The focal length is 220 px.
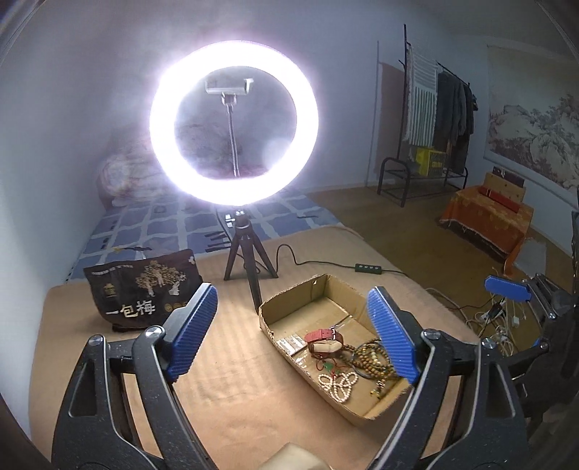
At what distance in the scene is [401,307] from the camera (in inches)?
16.91

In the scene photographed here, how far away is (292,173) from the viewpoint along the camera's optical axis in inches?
14.12

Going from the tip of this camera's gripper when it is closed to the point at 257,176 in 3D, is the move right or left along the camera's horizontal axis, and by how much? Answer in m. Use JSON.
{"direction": "left", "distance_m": 0.052}

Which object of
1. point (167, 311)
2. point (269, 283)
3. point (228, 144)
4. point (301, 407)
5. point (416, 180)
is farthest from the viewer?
point (416, 180)

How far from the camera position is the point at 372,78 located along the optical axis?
1682 mm

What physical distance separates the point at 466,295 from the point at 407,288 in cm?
75.1

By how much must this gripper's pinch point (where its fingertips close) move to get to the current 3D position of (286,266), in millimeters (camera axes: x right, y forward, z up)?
(-8, 432, -63)

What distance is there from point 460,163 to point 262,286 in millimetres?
2624

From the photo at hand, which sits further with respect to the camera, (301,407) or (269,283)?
(269,283)

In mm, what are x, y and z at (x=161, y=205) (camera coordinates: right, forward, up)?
(-593, 908, 108)

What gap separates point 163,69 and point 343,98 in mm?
1455

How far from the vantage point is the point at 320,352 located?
333 millimetres

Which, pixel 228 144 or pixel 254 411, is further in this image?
pixel 228 144

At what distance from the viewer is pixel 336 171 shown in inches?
80.06

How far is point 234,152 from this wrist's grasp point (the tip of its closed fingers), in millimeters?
270

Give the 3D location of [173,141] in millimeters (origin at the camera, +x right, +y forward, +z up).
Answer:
(-172, 278, 128)

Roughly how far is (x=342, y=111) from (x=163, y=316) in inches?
77.67

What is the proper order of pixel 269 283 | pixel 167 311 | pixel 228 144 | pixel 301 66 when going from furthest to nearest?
pixel 301 66 > pixel 228 144 > pixel 269 283 > pixel 167 311

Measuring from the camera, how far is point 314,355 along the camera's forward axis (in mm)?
333

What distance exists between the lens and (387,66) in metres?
1.674

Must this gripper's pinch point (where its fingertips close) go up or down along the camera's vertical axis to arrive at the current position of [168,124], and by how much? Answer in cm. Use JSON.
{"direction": "up", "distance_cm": 18.4}

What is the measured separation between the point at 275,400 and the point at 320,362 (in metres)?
0.102

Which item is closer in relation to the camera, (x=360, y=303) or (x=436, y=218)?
(x=360, y=303)

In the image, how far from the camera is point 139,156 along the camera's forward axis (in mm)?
844

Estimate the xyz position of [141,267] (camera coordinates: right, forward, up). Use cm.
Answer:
(-25.9, 32.3, -6.8)

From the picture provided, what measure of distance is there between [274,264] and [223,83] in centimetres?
43.4

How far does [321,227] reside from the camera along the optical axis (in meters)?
0.748
